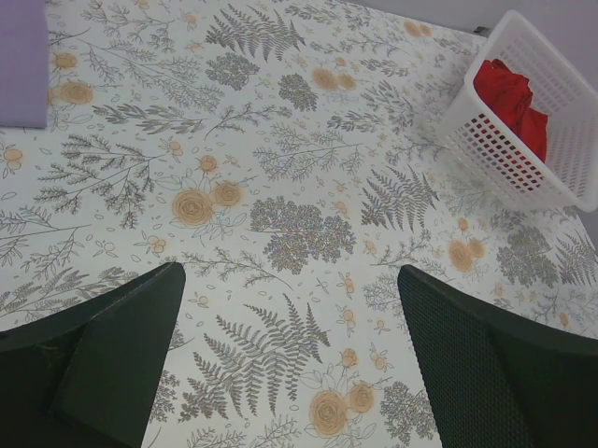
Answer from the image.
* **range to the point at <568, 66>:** 66.8 centimeters.
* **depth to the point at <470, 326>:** 8.9 centimeters.
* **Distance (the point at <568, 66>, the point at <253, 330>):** 74.8 centimeters.
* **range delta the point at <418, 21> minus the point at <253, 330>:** 36.3 centimeters.
